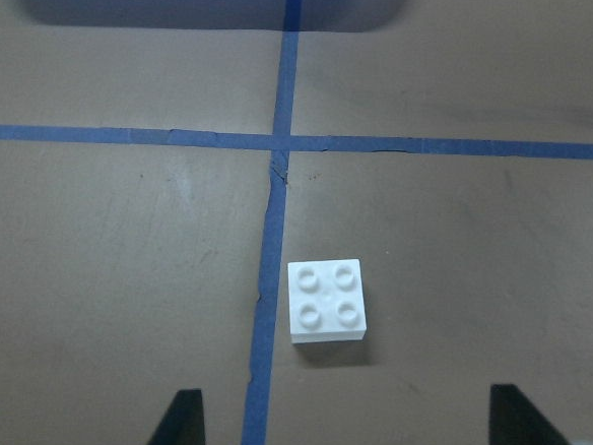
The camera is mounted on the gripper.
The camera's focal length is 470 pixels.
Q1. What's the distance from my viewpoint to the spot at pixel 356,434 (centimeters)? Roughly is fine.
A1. 20 centimeters.

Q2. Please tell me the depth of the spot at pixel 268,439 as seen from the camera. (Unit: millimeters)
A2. 196 millimeters.

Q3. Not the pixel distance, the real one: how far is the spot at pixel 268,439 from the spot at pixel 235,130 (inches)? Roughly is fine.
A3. 6 inches.

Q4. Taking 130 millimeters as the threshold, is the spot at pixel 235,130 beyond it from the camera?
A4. Yes.

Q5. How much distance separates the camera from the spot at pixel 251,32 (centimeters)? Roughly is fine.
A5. 30 centimeters.

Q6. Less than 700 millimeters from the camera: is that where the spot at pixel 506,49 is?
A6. Yes.

